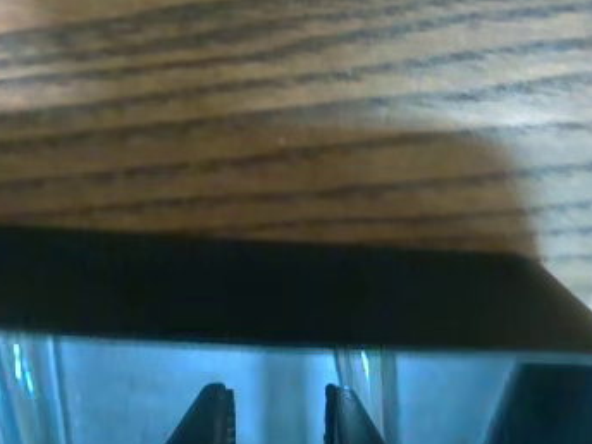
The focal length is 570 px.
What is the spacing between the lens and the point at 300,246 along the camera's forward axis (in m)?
0.131

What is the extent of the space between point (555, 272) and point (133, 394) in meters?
0.117

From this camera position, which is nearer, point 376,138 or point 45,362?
point 376,138

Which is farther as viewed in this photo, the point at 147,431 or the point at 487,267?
the point at 147,431

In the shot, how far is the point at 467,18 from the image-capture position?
0.110m

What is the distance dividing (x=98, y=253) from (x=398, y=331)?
2.53 inches

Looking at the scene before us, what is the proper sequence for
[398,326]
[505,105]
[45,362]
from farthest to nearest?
[45,362], [505,105], [398,326]

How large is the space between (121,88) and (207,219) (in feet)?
0.112

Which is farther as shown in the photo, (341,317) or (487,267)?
(487,267)

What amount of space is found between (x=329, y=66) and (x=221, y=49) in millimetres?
22

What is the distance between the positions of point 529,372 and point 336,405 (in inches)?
3.21

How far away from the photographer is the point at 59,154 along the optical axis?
122 millimetres

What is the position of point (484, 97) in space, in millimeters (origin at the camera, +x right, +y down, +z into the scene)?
(38, -25, 117)

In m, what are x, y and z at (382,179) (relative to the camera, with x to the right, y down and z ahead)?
(0.019, -0.009, 0.126)

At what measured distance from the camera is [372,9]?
109 millimetres

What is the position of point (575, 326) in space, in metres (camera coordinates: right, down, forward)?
(0.051, 0.019, 0.103)

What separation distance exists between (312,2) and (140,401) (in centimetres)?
11.6

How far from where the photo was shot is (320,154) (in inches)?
4.82

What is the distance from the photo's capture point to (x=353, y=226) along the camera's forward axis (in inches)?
5.16

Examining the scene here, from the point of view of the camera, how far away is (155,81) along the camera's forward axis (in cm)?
11.4

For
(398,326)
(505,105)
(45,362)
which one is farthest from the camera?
(45,362)

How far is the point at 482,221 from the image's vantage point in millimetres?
131

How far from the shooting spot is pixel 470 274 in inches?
4.81
